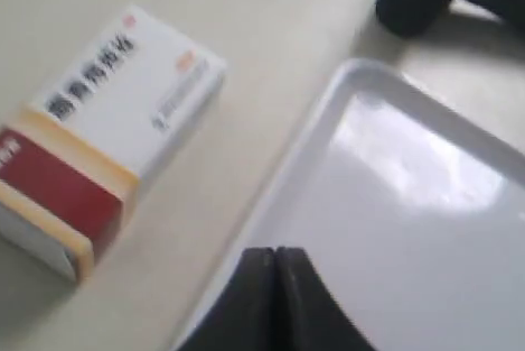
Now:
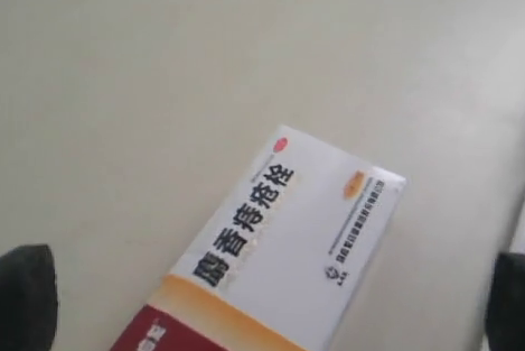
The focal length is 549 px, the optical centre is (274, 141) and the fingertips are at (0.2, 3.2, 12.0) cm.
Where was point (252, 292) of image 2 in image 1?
[94, 128]
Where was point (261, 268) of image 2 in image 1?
[100, 110]
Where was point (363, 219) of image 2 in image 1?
[188, 89]
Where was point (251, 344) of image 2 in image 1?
[89, 161]
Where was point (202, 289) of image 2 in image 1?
[50, 120]
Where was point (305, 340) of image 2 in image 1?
[129, 164]
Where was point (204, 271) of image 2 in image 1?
[53, 108]
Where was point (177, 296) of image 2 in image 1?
[30, 123]
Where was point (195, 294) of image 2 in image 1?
[45, 123]
